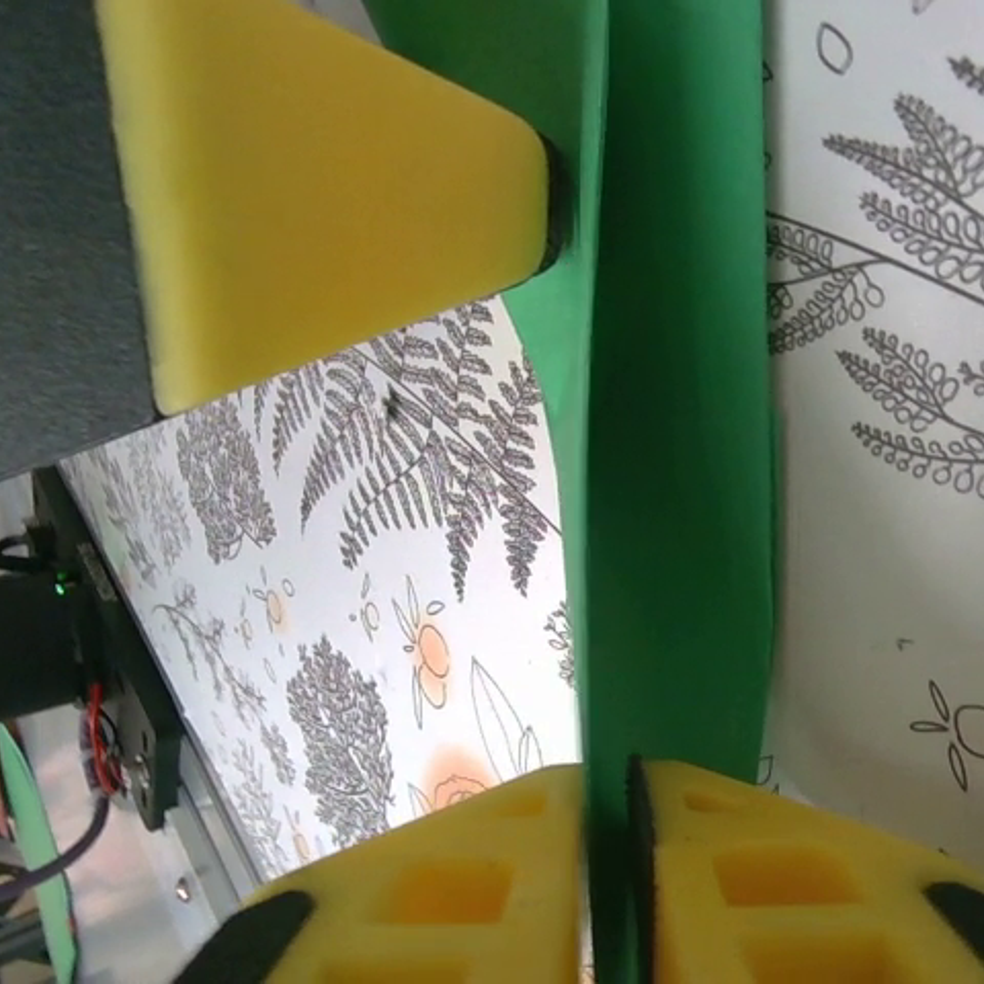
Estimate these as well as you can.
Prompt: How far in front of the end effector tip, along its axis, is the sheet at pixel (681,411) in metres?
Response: Around 0.020 m to go.

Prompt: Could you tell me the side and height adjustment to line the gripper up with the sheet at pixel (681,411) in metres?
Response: 0.008 m to the right and 0.040 m up.

